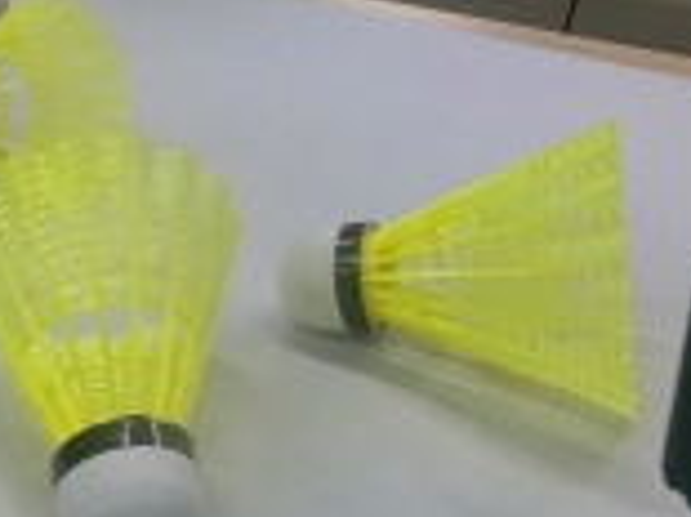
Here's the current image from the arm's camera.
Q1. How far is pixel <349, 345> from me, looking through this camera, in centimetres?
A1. About 24.3 cm.

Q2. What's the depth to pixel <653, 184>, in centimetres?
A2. About 34.5 cm.

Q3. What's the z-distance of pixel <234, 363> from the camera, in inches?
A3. About 9.1 in.

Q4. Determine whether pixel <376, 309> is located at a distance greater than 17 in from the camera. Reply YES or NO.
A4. NO.

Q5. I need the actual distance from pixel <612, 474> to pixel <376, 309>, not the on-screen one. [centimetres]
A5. About 5.9 cm.

